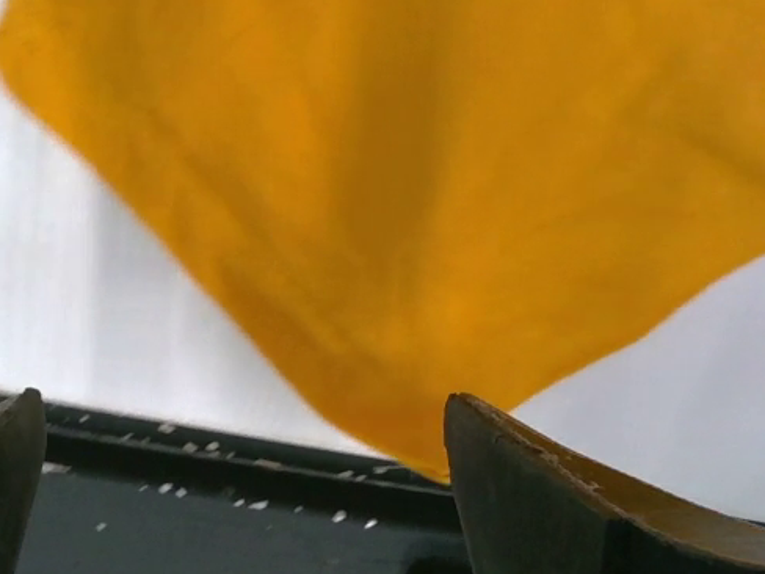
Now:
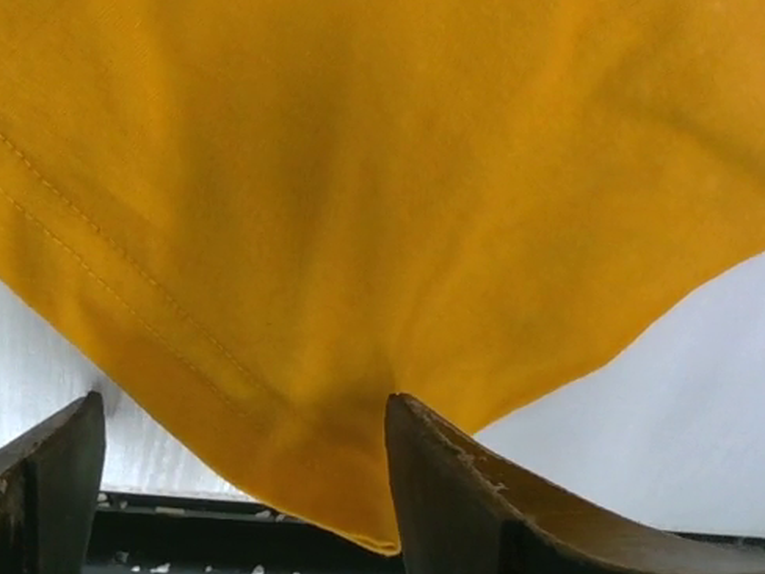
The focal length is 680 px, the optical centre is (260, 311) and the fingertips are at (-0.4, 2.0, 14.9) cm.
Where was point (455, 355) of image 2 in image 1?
[511, 328]
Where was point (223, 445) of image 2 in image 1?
[321, 390]
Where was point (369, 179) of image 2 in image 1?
[442, 179]
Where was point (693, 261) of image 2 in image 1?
[715, 255]
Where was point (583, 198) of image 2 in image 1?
[616, 199]
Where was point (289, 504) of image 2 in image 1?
[368, 449]
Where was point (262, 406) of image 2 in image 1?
[350, 362]
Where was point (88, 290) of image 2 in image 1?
[225, 256]
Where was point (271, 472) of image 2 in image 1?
[357, 417]
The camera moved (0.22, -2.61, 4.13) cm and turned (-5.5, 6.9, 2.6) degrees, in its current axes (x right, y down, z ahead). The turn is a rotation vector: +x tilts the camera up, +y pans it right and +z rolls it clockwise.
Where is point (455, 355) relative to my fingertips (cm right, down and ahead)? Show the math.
In image 1: (511, 328)
Lens distortion: small
Without the rotation = (511, 328) rotated by (5.5, -6.9, -2.6) degrees = (421, 254)
Disparity in y = 254 - 355 = -101 px
Pixels from centre = 254 - 311 = -57 px
Depth = (focal length * move down - pixels from centre * move ahead) / disparity = (680 * (-2.61) - (-57) * 4.13) / (-101) = (-1774.8 - (-235.41)) / (-101) = -1539.39 / (-101) = 15.2 cm
Right of the camera = (x - centre x) * depth / focal length = (455 - 260) * 15.2 / 680 = 4.4 cm
Down from the camera = (y - centre y) * depth / focal length = (355 - 311) * 15.2 / 680 = 1.0 cm
From the fingertips = (right, down, depth) - fingertips = (4.4, 1.0, 15.2) - (-0.4, 2.0, 14.9) = (4.8, -1.0, 0.3) cm
Would closing now pinch that exact spot? maybe
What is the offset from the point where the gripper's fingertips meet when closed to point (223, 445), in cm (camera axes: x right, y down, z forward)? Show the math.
In image 1: (321, 390)
Lens distortion: small
Without the rotation = (321, 390) rotated by (5.5, -6.9, -2.6) degrees = (241, 323)
Disparity in y = 323 - 445 = -122 px
Pixels from centre = 323 - 311 = 12 px
Depth = (focal length * move down - pixels from centre * move ahead) / disparity = (680 * (-2.61) - 12 * 4.13) / (-122) = (-1774.8 - 49.56) / (-122) = -1824.36 / (-122) = 15.0 cm
Right of the camera = (x - centre x) * depth / focal length = (223 - 260) * 15.0 / 680 = -0.8 cm
Down from the camera = (y - centre y) * depth / focal length = (445 - 311) * 15.0 / 680 = 3.0 cm
From the fingertips = (right, down, depth) - fingertips = (-0.8, 3.0, 15.0) - (-0.4, 2.0, 14.9) = (-0.4, 1.0, 0.1) cm
Would closing now pinch that exact spot? yes
